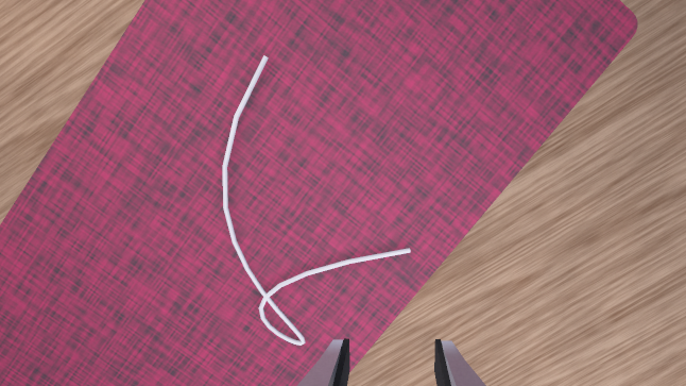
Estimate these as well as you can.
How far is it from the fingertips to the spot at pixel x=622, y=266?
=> The spot at pixel x=622, y=266 is 38.2 centimeters away.
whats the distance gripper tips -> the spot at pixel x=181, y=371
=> I'd put it at 39.7 centimeters.
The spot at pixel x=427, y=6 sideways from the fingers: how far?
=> 2.8 centimeters right to line up with the spot at pixel x=427, y=6.
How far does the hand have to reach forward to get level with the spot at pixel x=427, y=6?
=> Looks like 30.7 centimeters.
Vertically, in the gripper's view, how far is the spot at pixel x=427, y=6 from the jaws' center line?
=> 16.1 centimeters up in the wrist view.
